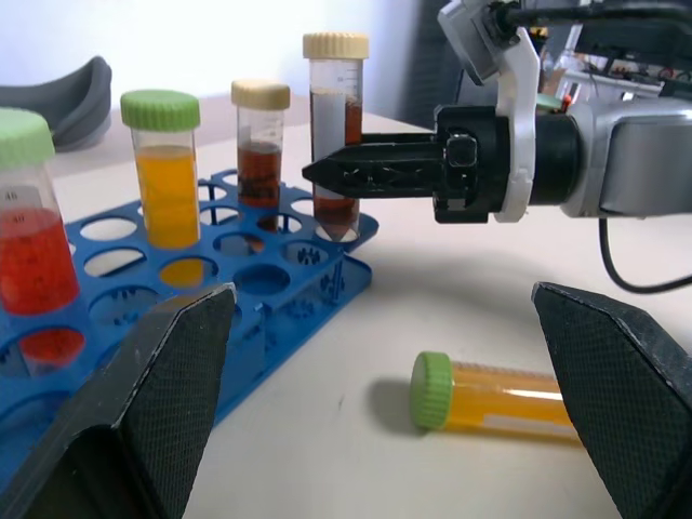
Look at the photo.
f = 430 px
Prompt: What's the distance from my viewpoint to the spot at pixel (157, 474)? Tell me briefly.
Response: Estimated at 6.3 cm.

Prompt: Estimate how far from the lens the spot at pixel (301, 287) is. Tell me briefly.
Response: Roughly 21.0 cm.

Prompt: Estimate depth: the spot at pixel (255, 191). Tell me briefly.
Response: Close to 27.1 cm.

Prompt: how far is the spot at pixel (102, 122) from the spot at pixel (620, 332) in real life
Tell me briefly.
Response: Around 53.0 cm.

Prompt: Along the viewing direction, how far away is the spot at pixel (620, 332)? Answer in a sentence.
Response: The camera is 7.1 cm from the spot at pixel (620, 332).

Prompt: Give me the range from the camera to the spot at pixel (663, 498). Tell me briefly.
Response: 6.2 cm, roughly.

Prompt: Which is further off, the spot at pixel (173, 386) or the spot at pixel (102, 122)? Tell me briefly.
Response: Looks like the spot at pixel (102, 122).

